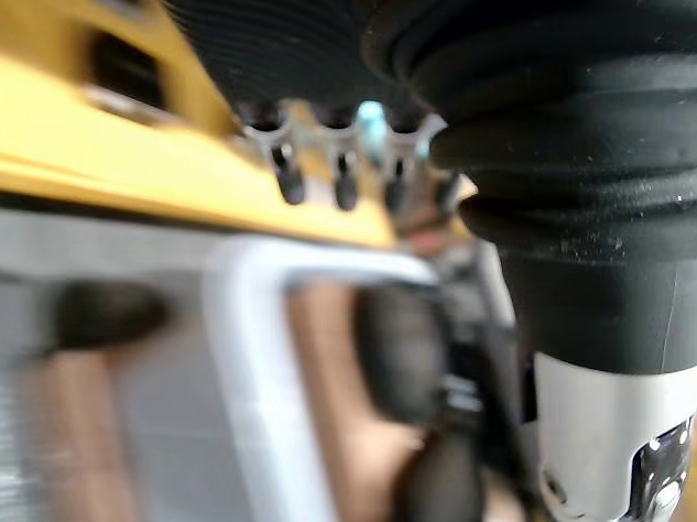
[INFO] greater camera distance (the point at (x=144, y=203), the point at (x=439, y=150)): The point at (x=144, y=203).
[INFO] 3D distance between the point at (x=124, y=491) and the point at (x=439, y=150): 507 millimeters.
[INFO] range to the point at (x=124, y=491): 382 millimeters.
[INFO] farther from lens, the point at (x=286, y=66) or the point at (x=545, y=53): The point at (x=286, y=66).
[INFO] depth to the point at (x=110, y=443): 396 millimeters.
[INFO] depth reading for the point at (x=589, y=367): 59 millimeters.
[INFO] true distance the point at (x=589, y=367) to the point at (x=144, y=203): 525 millimeters.
